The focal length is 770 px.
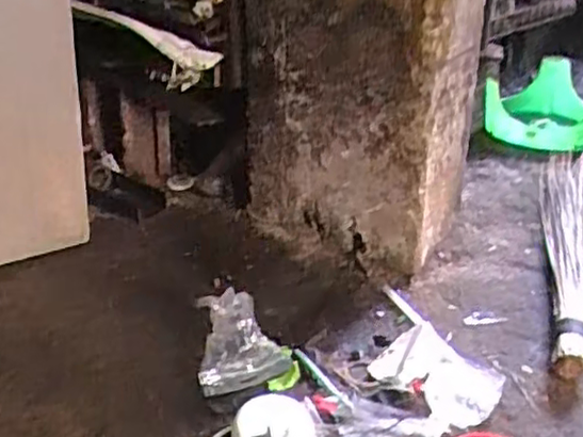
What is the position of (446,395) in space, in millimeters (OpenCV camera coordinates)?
(195, 225, 976)

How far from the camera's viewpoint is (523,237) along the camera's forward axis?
1.266 metres

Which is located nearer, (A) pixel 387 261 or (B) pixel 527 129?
(A) pixel 387 261

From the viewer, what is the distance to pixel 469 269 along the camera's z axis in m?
1.234

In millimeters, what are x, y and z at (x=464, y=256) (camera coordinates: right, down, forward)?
(282, 62, 1261)

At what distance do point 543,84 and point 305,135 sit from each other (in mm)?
639

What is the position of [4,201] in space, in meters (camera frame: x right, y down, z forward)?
(-0.433, -0.025, 1.148)

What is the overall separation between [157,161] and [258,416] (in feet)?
2.282

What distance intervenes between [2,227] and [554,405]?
83.7 centimetres

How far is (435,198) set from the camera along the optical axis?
3.903ft

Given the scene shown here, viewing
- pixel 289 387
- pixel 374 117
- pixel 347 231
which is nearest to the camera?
pixel 289 387

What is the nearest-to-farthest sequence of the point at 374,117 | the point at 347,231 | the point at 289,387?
the point at 289,387, the point at 374,117, the point at 347,231

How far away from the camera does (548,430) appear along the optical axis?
956 mm

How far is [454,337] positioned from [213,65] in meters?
0.578

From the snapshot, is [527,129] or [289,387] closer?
[289,387]

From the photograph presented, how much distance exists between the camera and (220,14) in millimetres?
1268

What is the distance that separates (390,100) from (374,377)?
0.387m

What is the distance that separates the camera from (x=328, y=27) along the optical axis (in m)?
1.114

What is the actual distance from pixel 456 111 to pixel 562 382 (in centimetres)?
40.7

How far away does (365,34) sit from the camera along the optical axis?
107.5 centimetres

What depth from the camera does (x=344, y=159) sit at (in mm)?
1194

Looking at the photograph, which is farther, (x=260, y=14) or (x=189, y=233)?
(x=189, y=233)

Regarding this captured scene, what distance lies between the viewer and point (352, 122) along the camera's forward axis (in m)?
1.153
